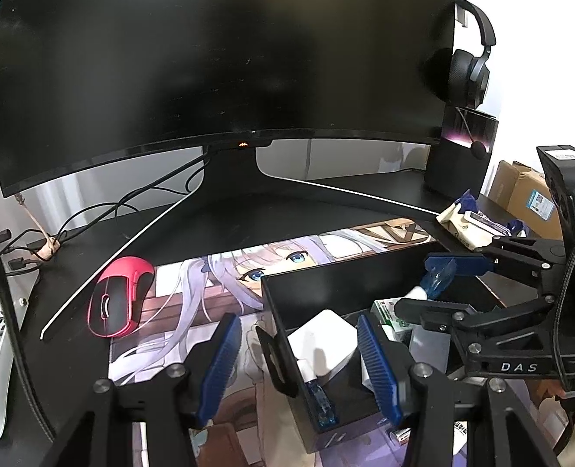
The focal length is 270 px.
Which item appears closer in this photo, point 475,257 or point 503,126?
point 475,257

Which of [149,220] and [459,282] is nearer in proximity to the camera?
[459,282]

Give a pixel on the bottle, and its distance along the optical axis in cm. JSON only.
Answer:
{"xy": [436, 280], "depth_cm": 16.7}

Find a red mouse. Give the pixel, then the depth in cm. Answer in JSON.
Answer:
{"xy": [118, 302], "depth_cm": 21.3}

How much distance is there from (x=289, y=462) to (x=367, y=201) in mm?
386

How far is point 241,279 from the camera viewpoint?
290 mm

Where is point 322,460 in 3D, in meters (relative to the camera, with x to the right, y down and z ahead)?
(0.022, 0.157, 0.133)

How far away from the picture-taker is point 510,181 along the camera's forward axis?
0.455 meters

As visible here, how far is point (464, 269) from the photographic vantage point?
0.176 m

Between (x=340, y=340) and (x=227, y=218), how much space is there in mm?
261

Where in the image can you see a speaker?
[467,152]

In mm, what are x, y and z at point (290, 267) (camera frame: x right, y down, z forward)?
(3, 39, 306)

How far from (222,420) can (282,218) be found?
0.956 feet

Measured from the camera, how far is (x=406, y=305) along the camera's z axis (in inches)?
6.15

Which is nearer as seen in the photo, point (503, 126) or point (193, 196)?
point (193, 196)

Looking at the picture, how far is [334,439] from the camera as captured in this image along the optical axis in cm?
12.0

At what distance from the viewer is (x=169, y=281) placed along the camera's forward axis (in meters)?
0.284

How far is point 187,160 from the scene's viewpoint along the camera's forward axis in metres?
0.431

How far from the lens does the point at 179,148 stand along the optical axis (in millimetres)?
245

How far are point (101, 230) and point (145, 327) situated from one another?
0.818ft

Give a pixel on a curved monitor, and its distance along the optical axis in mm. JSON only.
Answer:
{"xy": [224, 61], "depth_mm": 213}
